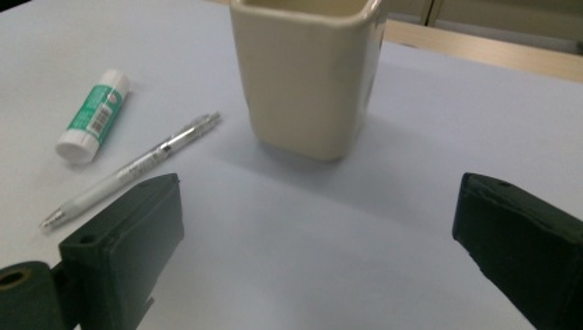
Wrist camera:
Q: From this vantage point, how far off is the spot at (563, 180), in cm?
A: 20.8 cm
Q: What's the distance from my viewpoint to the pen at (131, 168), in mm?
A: 216 mm
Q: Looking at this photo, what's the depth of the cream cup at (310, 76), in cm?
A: 16.9 cm
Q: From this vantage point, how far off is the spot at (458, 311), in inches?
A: 6.2 in
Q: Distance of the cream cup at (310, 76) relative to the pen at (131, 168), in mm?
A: 145 mm
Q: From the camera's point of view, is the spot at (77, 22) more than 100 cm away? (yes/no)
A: no
